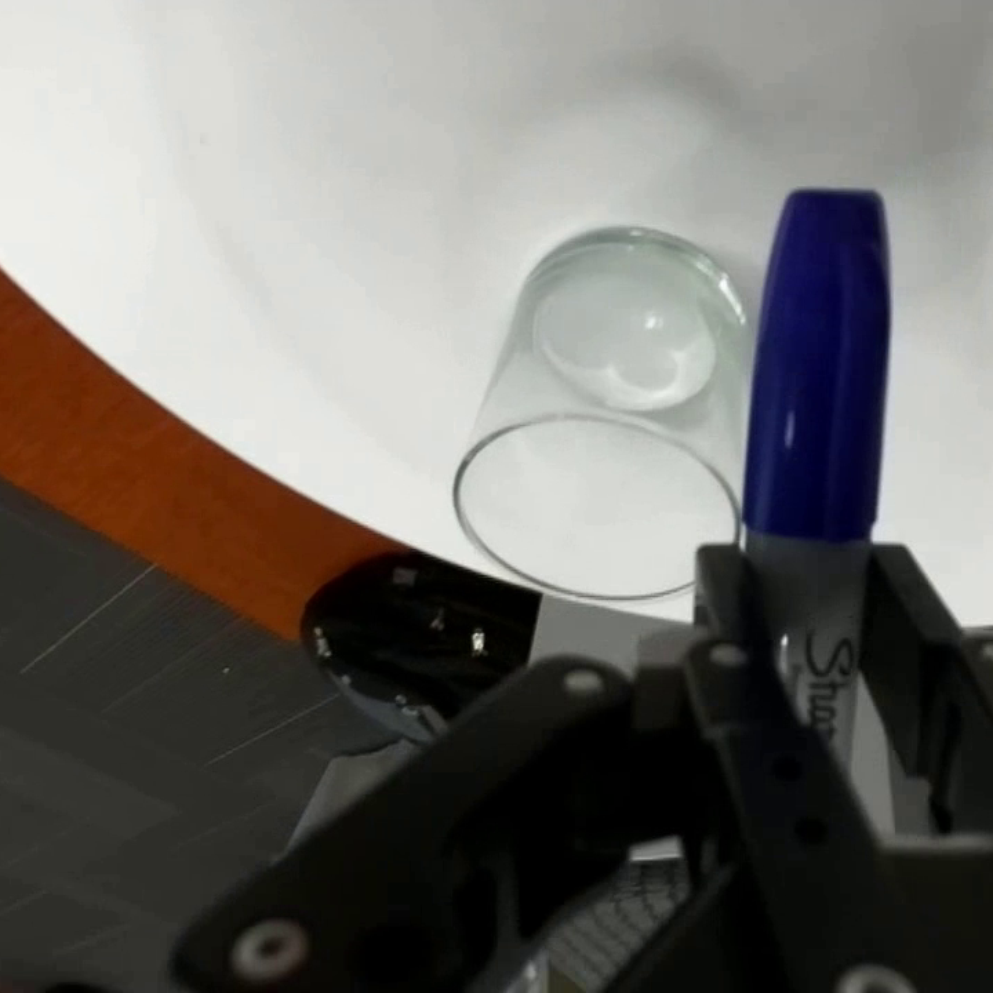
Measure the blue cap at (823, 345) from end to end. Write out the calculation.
Physical size ≈ 4.8 cm
Edges: (807, 538), (836, 190)
Size in pixels = sqrt((836 - 807)^2 + (538 - 190)^2) = 349 px
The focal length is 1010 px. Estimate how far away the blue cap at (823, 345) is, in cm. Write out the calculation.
Depth = focal length * physical size / size in pixels = 1010 * 4.8 / 349 = 13.9 cm
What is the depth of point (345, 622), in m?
1.603
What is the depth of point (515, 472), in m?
0.276
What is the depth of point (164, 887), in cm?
302.0
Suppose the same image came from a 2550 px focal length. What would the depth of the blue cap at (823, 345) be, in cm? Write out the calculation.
Depth = focal length * physical size / size in pixels = 2550 * 4.8 / 349 = 35.1 cm
